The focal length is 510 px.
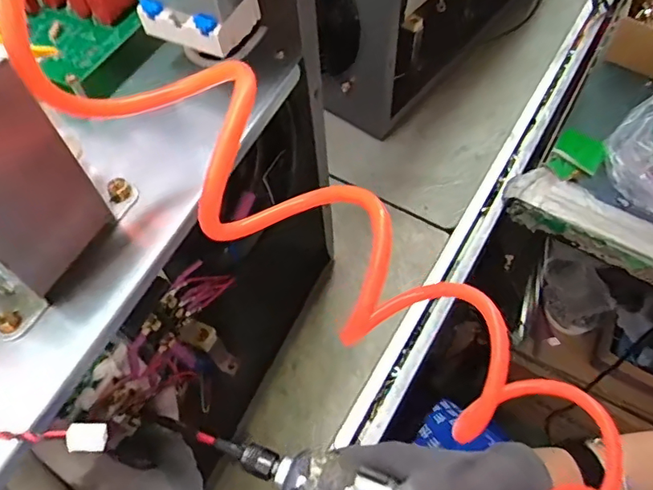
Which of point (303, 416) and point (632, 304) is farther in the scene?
point (632, 304)

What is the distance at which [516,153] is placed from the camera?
675mm

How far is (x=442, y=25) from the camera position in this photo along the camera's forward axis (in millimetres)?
847

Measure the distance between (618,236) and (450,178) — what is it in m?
0.213

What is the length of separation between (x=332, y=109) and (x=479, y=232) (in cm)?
25.9

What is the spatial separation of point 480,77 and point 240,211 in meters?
0.496

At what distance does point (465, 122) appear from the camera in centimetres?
70.1

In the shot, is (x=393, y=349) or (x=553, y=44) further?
(x=553, y=44)

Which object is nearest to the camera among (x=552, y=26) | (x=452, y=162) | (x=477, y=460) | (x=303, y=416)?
(x=477, y=460)

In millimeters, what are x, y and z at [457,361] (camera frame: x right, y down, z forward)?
(249, 220, 944)

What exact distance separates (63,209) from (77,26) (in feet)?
0.472

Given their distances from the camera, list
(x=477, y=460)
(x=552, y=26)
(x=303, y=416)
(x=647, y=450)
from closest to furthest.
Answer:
1. (x=477, y=460)
2. (x=647, y=450)
3. (x=303, y=416)
4. (x=552, y=26)

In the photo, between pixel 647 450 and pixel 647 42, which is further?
pixel 647 42

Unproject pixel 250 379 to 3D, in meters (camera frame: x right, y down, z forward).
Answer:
(-0.077, 0.138, 0.527)

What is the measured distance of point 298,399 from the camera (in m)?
0.521

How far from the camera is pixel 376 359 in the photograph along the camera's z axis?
1.798 ft

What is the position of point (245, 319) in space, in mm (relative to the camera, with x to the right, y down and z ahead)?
(-81, 76, 524)

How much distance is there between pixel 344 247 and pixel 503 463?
31.2 centimetres

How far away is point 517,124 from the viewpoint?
2.286 ft

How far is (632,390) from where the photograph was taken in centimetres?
82.3

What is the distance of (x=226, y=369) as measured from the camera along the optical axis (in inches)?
20.75

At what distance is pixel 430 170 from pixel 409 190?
0.046 m

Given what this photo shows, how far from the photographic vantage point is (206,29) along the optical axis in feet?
0.933
